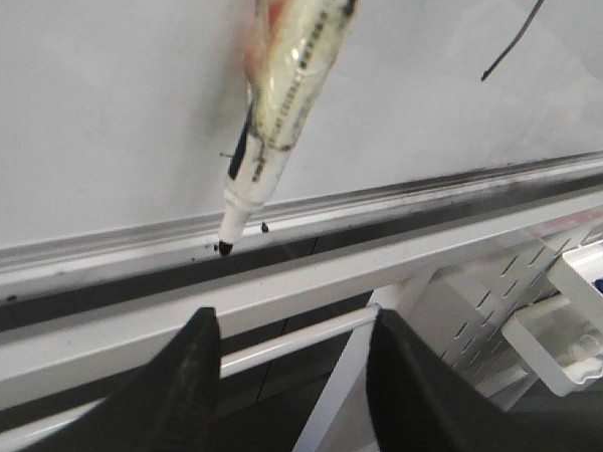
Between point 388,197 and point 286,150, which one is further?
point 388,197

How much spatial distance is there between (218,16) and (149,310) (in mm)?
119

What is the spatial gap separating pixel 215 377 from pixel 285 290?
0.130 m

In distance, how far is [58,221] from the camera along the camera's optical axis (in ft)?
0.461

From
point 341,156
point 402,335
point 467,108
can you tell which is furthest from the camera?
point 467,108

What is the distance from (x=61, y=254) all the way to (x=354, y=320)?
188mm

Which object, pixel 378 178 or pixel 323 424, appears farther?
pixel 323 424

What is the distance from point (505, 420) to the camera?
7.4 cm

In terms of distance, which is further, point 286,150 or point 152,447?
point 286,150

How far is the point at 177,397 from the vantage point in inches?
3.00

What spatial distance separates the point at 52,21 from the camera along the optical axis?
0.104 metres

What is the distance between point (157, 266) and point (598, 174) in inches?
12.23

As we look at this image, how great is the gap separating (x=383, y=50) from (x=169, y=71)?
0.072 metres

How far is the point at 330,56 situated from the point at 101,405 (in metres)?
0.090

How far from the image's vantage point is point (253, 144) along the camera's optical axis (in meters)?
0.129

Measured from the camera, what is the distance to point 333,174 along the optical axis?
19.3 centimetres

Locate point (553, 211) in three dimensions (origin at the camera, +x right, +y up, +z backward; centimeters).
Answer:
(17.7, 1.1, -35.3)

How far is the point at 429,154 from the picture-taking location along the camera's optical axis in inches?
8.61

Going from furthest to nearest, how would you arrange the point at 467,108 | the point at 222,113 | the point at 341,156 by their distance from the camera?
the point at 467,108, the point at 341,156, the point at 222,113

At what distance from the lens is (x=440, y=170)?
0.234 meters

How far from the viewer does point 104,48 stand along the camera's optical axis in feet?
0.373

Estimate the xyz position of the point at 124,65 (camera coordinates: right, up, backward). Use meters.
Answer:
(-0.043, 0.039, -0.119)

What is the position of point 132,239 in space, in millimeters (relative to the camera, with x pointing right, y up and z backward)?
(-54, -4, -159)
